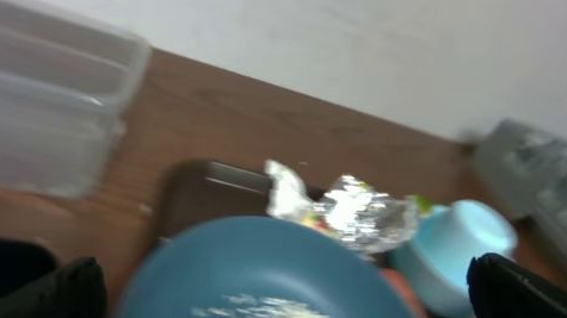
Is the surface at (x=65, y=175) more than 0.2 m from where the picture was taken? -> yes
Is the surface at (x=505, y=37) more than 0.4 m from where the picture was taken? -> yes
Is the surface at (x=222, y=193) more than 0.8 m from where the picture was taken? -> no
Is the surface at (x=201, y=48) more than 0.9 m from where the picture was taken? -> no
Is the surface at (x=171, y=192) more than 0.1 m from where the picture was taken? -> yes
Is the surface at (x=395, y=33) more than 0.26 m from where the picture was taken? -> yes
